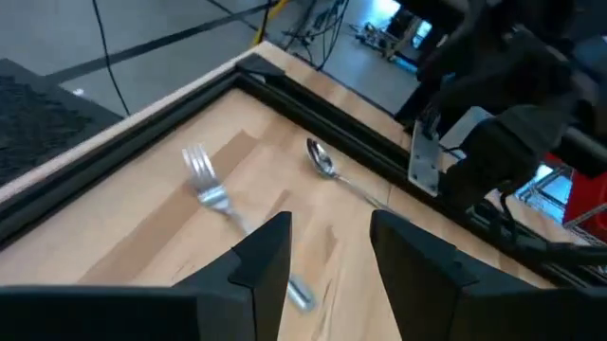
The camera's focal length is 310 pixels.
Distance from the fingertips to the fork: 22.4 centimetres.
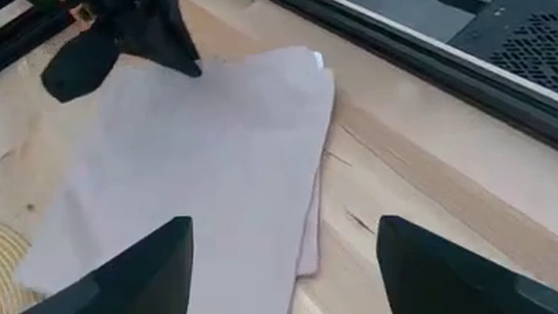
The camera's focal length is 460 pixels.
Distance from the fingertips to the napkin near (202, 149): 29.0 centimetres.
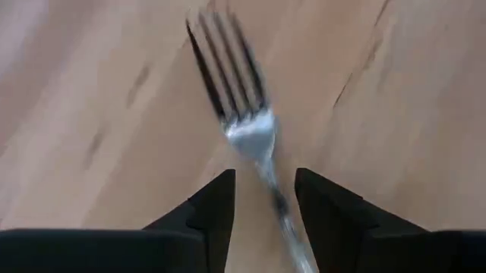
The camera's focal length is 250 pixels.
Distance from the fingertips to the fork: 3.3 centimetres.
